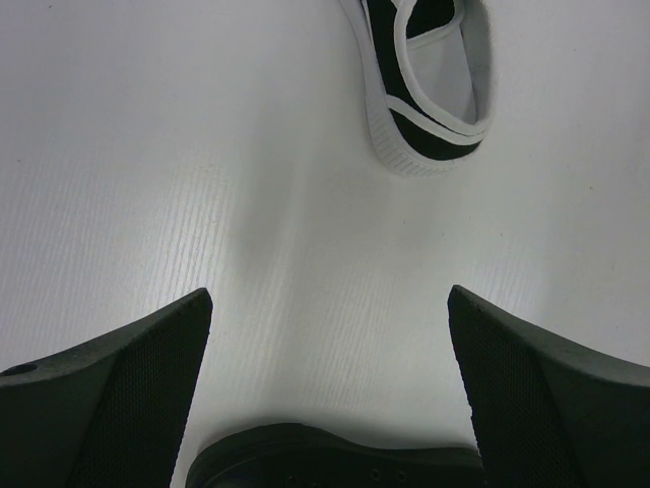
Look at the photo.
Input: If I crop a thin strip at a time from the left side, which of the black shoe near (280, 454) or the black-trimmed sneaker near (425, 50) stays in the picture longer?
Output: the black-trimmed sneaker
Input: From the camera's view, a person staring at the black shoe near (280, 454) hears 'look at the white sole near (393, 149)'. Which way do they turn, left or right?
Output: right
